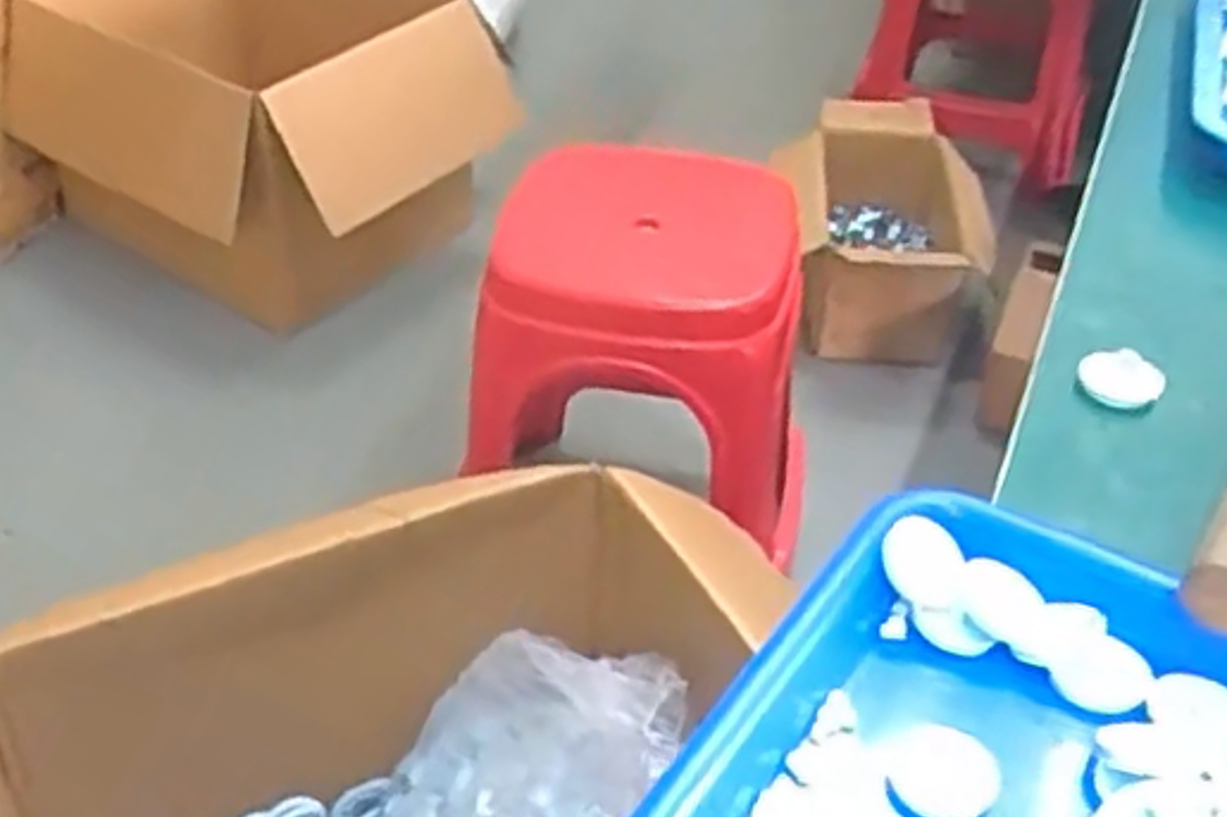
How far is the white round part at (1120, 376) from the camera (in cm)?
56.2
